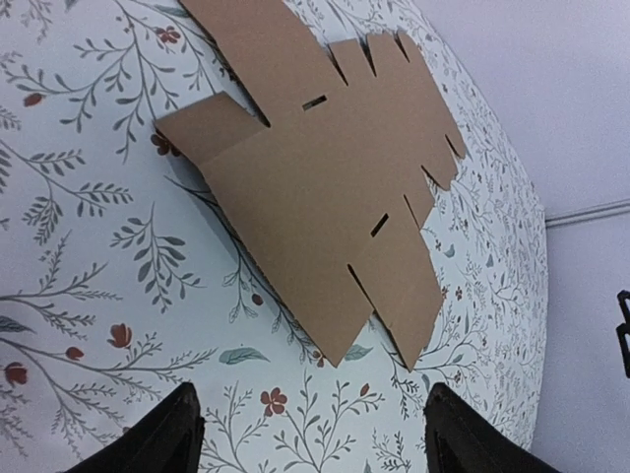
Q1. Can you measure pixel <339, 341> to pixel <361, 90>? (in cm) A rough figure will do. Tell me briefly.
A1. A straight line from pixel <339, 341> to pixel <361, 90> would be 21 cm long.

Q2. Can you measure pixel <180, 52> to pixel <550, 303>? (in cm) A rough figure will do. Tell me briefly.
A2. A straight line from pixel <180, 52> to pixel <550, 303> would be 96 cm long.

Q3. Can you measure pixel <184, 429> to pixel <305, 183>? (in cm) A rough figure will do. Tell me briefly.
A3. A straight line from pixel <184, 429> to pixel <305, 183> would be 16 cm long.

